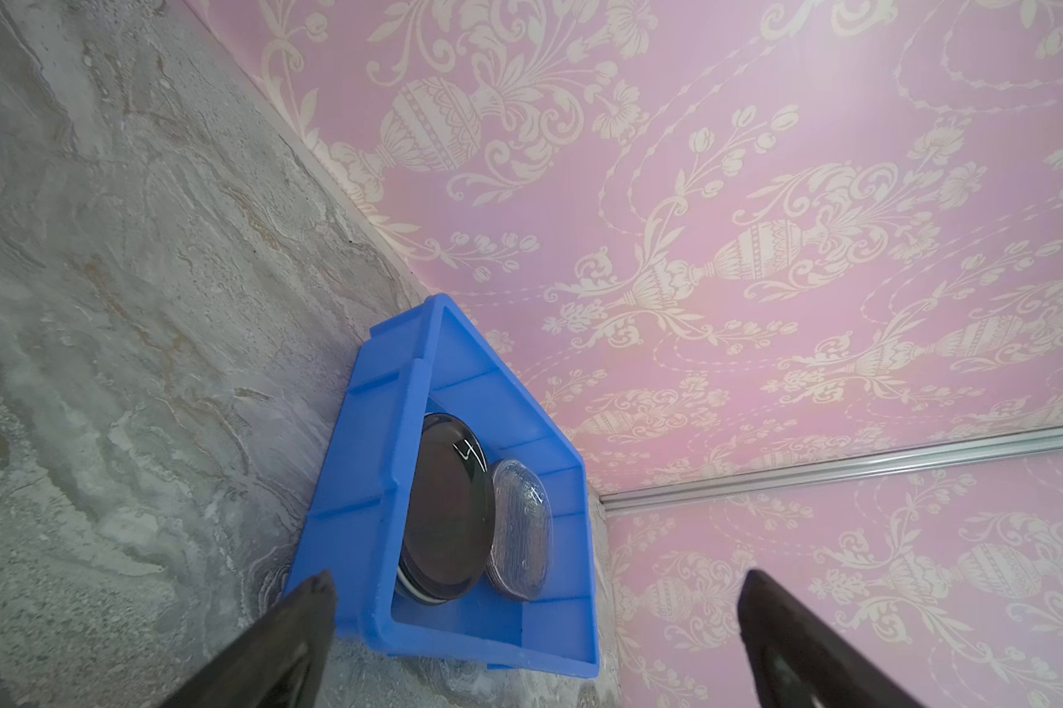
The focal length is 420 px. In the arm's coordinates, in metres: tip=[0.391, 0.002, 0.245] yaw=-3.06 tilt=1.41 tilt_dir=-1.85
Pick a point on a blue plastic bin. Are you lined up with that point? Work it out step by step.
Blue plastic bin: at (427, 366)
Where the gripper would land, going straight down: (16, 657)
Gap right in the image ≈ 0.090 m
Gap up in the image ≈ 0.174 m
Image right, in the arm's axes = (cos(yaw), sin(yaw)) = (cos(-3.06), sin(-3.06)) = (-0.997, -0.082)
Image up, in the arm's axes = (-sin(yaw), cos(yaw)) = (0.082, -0.997)
Move = gap right · image right + gap up · image up = 0.090 · (-0.997, -0.082) + 0.174 · (0.082, -0.997) = (-0.075, -0.181) m
Goal = tip + move = (0.391, 0.002) + (-0.075, -0.181) = (0.316, -0.179) m
Distance to move = √((-0.075)² + (-0.181)²) = 0.196 m
Lined up (within 0.02 m)? 0.196 ≥ 0.02, so no
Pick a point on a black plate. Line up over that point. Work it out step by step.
Black plate: at (452, 497)
Where the gripper would land, going straight down: (16, 657)
Gap right in the image ≈ 0.220 m
Gap up in the image ≈ 0.140 m
Image right, in the arm's axes = (cos(yaw), sin(yaw)) = (cos(-3.06), sin(-3.06)) = (-0.997, -0.082)
Image up, in the arm's axes = (-sin(yaw), cos(yaw)) = (0.082, -0.997)
Move = gap right · image right + gap up · image up = 0.220 · (-0.997, -0.082) + 0.140 · (0.082, -0.997) = (-0.208, -0.158) m
Goal = tip + move = (0.391, 0.002) + (-0.208, -0.158) = (0.183, -0.156) m
Distance to move = √((-0.208)² + (-0.158)²) = 0.261 m
Lined up to begin with (within 0.02 m)? 0.261 ≥ 0.02, so no
